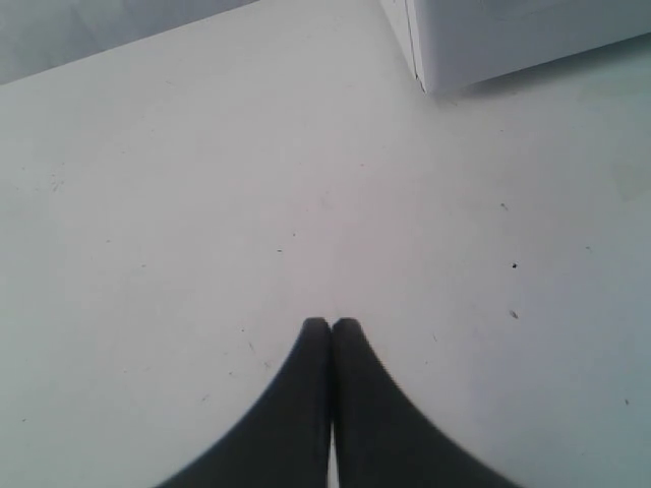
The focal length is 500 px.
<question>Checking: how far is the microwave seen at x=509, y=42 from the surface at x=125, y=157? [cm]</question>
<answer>Approximately 35.8 centimetres</answer>
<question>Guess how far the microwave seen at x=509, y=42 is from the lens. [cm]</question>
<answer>Approximately 38.6 centimetres</answer>
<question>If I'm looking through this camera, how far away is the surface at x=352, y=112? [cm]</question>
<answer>Approximately 45.2 centimetres</answer>
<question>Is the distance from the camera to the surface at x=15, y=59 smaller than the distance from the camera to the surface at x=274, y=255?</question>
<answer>Nope</answer>
